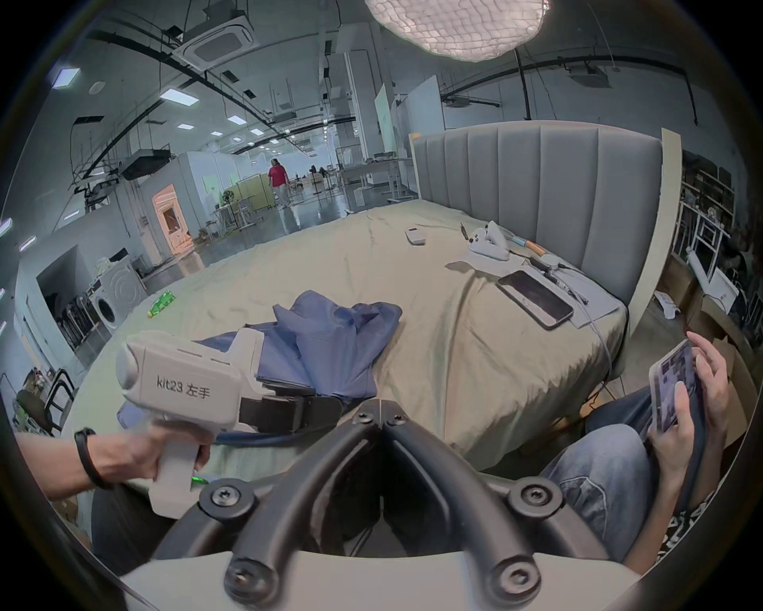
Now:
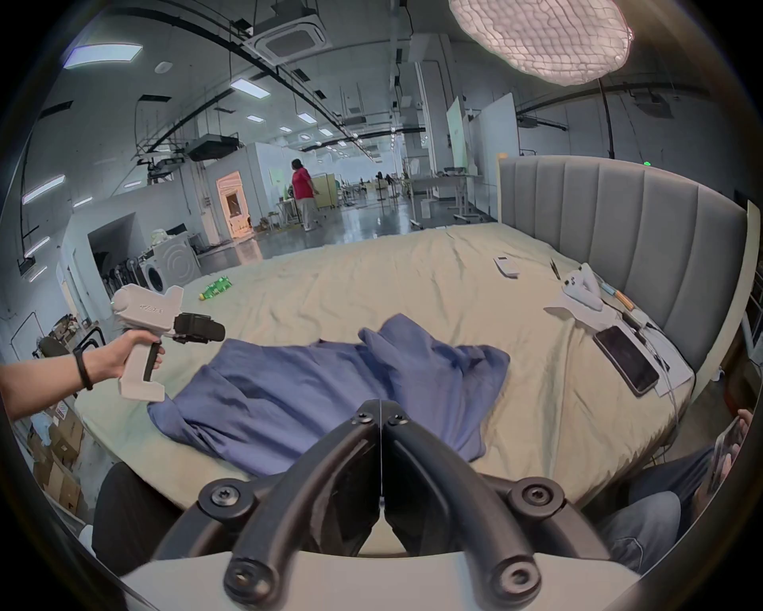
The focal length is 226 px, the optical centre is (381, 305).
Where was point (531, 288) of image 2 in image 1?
[436, 251]
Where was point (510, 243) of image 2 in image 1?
[423, 215]
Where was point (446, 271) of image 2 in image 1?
[359, 249]
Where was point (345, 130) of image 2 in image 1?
[276, 127]
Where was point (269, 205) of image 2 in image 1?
[206, 215]
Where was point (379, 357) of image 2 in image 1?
[286, 326]
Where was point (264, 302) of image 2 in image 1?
[203, 305]
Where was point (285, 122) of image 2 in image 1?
[215, 127]
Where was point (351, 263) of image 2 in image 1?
[276, 257]
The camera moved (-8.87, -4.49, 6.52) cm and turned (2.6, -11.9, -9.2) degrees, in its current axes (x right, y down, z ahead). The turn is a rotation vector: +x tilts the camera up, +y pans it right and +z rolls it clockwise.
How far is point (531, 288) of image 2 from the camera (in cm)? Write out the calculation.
Same point in image 1: (436, 251)
Lens distortion: too large to triangulate
Estimated depth ≈ 48.7 cm
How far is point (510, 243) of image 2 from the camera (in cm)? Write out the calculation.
Same point in image 1: (423, 215)
Lens distortion: too large to triangulate
Estimated depth ≈ 75.7 cm
